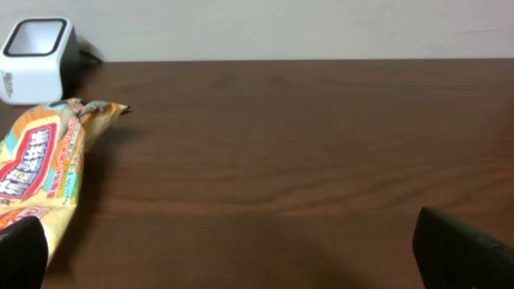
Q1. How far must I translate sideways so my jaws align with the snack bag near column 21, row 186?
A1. 6.7 in left

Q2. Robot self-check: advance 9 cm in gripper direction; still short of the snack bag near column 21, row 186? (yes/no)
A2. yes

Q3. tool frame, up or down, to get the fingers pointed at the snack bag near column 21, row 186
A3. down

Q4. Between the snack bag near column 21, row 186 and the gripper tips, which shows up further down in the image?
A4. the gripper tips

